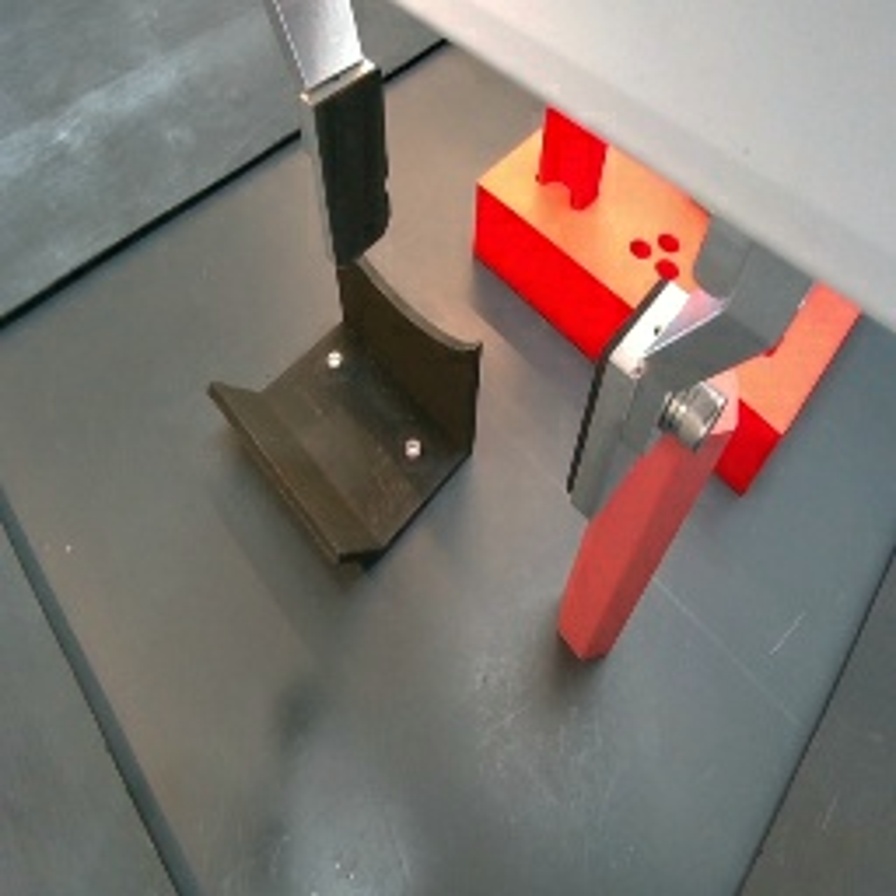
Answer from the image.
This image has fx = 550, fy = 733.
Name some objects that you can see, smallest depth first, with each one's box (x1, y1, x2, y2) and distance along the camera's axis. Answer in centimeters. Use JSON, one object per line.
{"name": "red plastic stick", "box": [560, 374, 738, 658], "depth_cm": 20.5}
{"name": "black plastic bracket", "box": [210, 262, 480, 564], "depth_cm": 34.5}
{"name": "red block with holes", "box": [476, 112, 858, 494], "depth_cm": 36.1}

